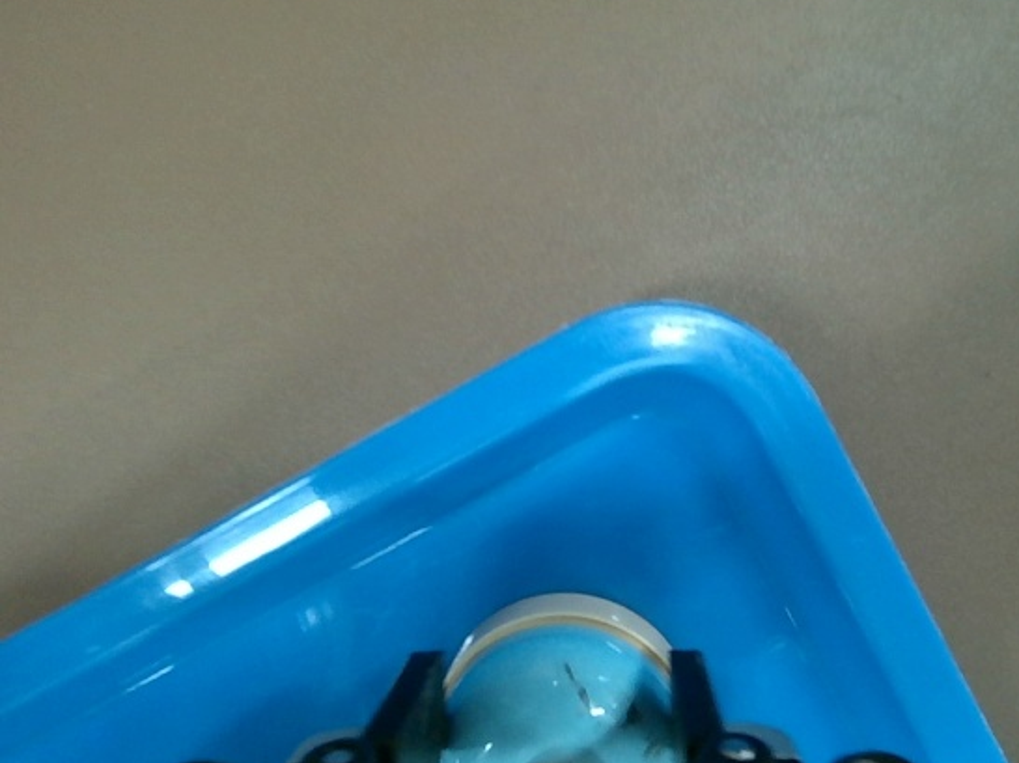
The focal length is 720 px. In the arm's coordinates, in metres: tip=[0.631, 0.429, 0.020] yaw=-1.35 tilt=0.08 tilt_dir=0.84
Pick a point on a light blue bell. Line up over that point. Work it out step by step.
Light blue bell: pixel (560, 747)
Going straight down, the gripper lands at: (553, 685)
Error right in the image ≈ 0.003 m
Error up in the image ≈ -0.005 m
Image right, in the arm's axes = (cos(yaw), sin(yaw)) = (cos(-1.35), sin(-1.35)) = (0.219, -0.976)
Image up, in the arm's axes = (-sin(yaw), cos(yaw)) = (0.976, 0.219)
Move = error right * image right + error up * image up = 0.003 * (0.219, -0.976) + (-0.005) * (0.976, 0.219) = (-0.004, -0.004) m
New position = tip + move = (0.631, 0.429) + (-0.004, -0.004) = (0.627, 0.425) m
Length of the move = sqrt((-0.004)^2 + (-0.004)^2) = 0.006 m
Lined up before moving (within 0.02 m)? 0.006 < 0.02, so yes
